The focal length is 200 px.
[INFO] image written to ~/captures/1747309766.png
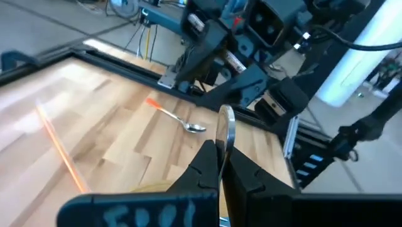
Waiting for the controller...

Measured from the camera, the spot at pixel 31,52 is 2001 millimetres away.
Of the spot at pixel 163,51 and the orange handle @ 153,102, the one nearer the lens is the orange handle @ 153,102.
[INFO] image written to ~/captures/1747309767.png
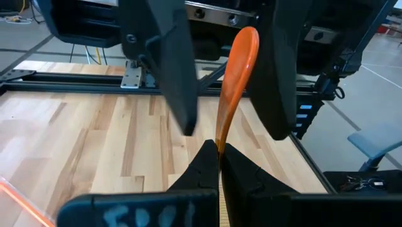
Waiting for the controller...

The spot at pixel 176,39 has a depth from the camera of 79 millimetres.
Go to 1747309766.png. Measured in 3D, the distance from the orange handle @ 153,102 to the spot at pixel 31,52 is 2188 millimetres.
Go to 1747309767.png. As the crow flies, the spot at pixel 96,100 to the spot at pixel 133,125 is 146 millimetres.
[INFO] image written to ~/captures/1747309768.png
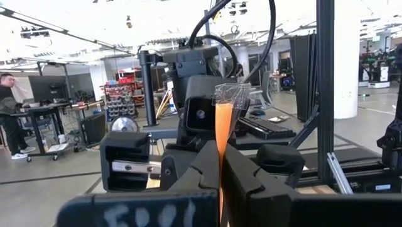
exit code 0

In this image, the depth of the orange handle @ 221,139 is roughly 94 millimetres.
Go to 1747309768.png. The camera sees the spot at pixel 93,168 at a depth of 3043 millimetres.
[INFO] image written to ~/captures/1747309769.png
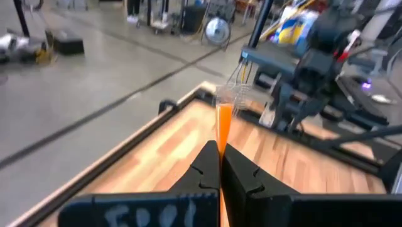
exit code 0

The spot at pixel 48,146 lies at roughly 1561 millimetres from the camera.
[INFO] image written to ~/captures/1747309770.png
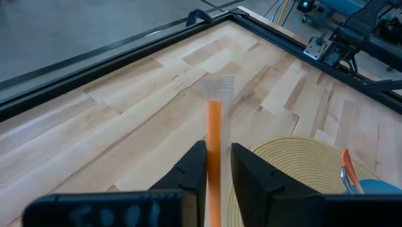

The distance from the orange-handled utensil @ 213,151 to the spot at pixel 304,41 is 780 millimetres.
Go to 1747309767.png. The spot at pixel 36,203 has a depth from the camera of 314 millimetres.
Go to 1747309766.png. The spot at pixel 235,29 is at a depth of 235 millimetres.
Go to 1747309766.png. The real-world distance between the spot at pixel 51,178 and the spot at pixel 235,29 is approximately 357 millimetres.
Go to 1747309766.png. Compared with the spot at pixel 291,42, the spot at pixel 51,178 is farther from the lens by 108 millimetres.
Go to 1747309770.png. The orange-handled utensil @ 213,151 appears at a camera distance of 95 millimetres.
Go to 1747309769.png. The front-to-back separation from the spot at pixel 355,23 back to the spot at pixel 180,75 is 2578 millimetres.
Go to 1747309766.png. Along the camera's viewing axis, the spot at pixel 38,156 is 345 millimetres out.
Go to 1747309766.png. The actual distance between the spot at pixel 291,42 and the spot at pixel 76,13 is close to 3890 millimetres.
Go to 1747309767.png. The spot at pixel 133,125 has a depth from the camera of 481 millimetres.
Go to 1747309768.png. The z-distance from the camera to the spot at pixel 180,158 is 177 millimetres.
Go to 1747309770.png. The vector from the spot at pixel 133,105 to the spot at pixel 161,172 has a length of 139 millimetres.
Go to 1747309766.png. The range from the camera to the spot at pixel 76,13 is 3143 millimetres.
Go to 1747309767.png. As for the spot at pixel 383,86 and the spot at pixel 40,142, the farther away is the spot at pixel 383,86.
